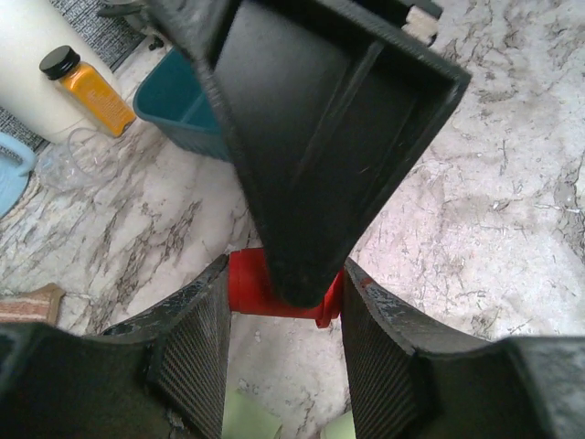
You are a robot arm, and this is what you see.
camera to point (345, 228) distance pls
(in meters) around 0.106m
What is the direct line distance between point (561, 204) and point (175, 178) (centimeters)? around 34.7cm
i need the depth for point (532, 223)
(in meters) around 0.247m
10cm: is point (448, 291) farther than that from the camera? yes
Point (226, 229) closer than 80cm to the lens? yes
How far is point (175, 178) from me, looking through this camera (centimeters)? around 38.8cm
